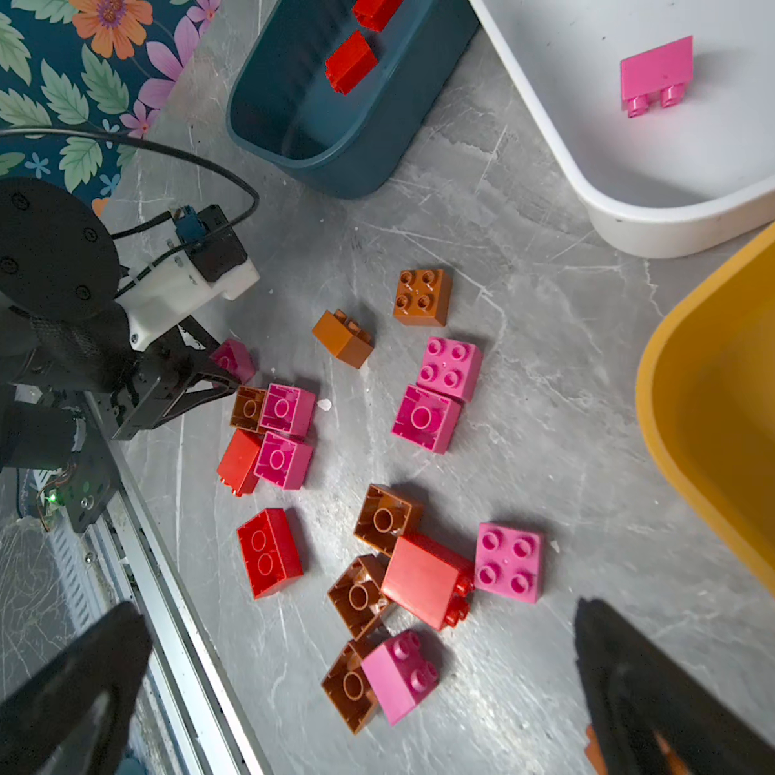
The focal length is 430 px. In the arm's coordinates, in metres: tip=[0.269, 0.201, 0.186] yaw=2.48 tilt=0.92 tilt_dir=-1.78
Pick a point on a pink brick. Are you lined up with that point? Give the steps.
Pink brick: at (507, 550)
Going straight down, the gripper lands at: (508, 578)
Offset right in the picture ≈ 0.001 m
Offset up in the picture ≈ 0.013 m
Picture right, in the arm's axes = (cos(yaw), sin(yaw)) = (cos(2.48), sin(2.48)) = (-0.789, 0.614)
Picture up, in the arm's axes = (-sin(yaw), cos(yaw)) = (-0.614, -0.789)
Move = offset right × picture right + offset up × picture up = 0.001 × (-0.789, 0.614) + 0.013 × (-0.614, -0.789) = (-0.009, -0.010) m
New position = tip + move = (0.269, 0.201) + (-0.009, -0.010) = (0.260, 0.191) m
Distance to move = √((-0.009)² + (-0.010)²) = 0.013 m
Lined up (within 0.02 m)? 0.013 < 0.02, so yes
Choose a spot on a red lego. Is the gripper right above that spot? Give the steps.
Red lego: at (270, 553)
Going straight down, the gripper lands at: (508, 578)
Offset right in the picture ≈ -0.158 m
Offset up in the picture ≈ 0.008 m
Picture right, in the arm's axes = (cos(yaw), sin(yaw)) = (cos(2.48), sin(2.48)) = (-0.789, 0.614)
Picture up, in the arm's axes = (-sin(yaw), cos(yaw)) = (-0.614, -0.789)
Move = offset right × picture right + offset up × picture up = -0.158 × (-0.789, 0.614) + 0.008 × (-0.614, -0.789) = (0.120, -0.103) m
New position = tip + move = (0.269, 0.201) + (0.120, -0.103) = (0.389, 0.098) m
Distance to move = √(0.120² + (-0.103)²) = 0.158 m
Lined up (within 0.02 m)? 0.158 ≥ 0.02, so no
